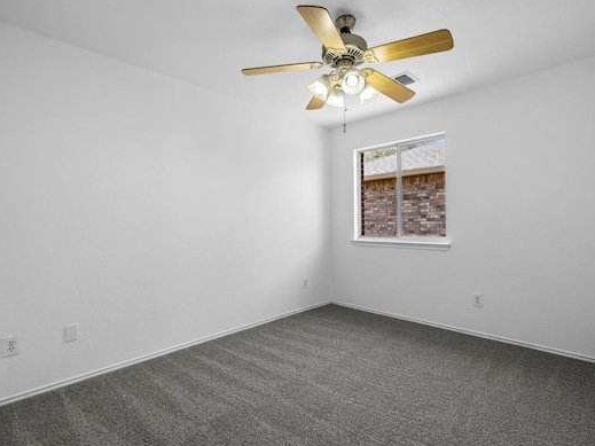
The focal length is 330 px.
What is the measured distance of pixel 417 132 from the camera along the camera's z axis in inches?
146

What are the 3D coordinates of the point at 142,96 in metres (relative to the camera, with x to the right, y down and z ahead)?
(-1.32, -1.09, 2.93)

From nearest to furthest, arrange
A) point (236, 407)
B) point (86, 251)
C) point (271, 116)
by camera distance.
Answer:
point (236, 407) → point (86, 251) → point (271, 116)

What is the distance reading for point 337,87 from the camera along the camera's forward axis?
2418 millimetres

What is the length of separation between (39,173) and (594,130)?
4.23 m

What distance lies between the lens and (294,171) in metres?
4.18

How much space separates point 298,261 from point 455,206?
6.47ft

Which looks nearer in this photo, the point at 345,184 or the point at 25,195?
the point at 25,195

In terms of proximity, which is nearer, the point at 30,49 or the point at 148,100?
the point at 30,49

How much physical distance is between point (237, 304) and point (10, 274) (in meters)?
1.87

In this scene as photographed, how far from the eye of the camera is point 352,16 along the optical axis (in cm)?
208

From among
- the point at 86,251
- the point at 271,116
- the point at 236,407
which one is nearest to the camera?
the point at 236,407

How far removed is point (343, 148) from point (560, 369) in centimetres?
330

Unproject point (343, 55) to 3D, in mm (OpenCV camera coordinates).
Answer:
(290, -1043, 2027)

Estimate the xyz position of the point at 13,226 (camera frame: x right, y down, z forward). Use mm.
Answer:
(-1875, 20, 2323)

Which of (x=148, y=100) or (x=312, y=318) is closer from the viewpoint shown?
(x=148, y=100)

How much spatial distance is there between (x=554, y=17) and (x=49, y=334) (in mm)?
4062

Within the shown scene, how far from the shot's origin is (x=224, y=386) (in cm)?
241

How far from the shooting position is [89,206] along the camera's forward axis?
264cm

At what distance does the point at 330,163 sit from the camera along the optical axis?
4669mm

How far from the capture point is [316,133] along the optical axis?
14.8 feet

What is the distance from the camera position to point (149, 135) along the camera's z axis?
2964 mm

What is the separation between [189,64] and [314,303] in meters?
3.12
